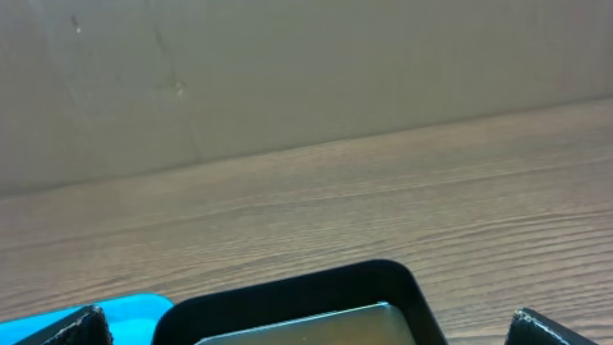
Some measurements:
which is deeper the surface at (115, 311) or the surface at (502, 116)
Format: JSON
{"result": "surface at (502, 116)"}
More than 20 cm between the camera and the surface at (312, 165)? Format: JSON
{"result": true}
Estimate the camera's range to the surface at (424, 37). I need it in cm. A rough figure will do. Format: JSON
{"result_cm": 57}
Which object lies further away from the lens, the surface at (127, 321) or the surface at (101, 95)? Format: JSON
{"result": "surface at (101, 95)"}
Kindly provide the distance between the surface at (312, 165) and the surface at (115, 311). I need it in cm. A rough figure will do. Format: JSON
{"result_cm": 31}
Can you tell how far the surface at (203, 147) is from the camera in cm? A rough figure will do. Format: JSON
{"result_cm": 64}
